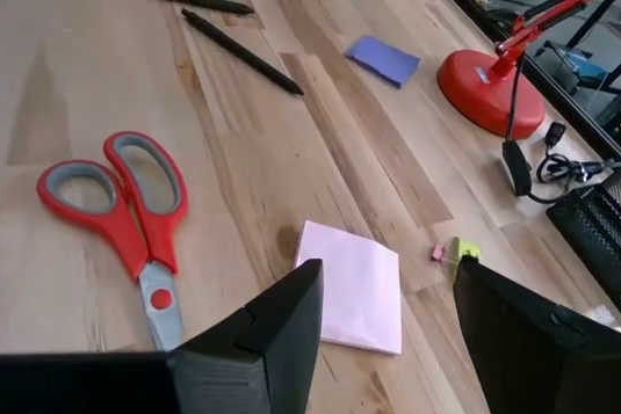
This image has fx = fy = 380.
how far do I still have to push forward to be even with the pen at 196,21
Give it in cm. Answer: 30.8
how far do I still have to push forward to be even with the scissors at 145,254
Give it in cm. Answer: 9.2
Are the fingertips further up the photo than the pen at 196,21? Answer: no
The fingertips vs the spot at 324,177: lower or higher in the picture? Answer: lower
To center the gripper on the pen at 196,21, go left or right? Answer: left
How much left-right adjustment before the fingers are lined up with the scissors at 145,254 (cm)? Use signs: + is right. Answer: -13.0
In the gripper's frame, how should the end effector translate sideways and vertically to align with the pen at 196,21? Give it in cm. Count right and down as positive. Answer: [-16.8, -9.9]
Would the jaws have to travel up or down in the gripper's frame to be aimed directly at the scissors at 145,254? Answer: down
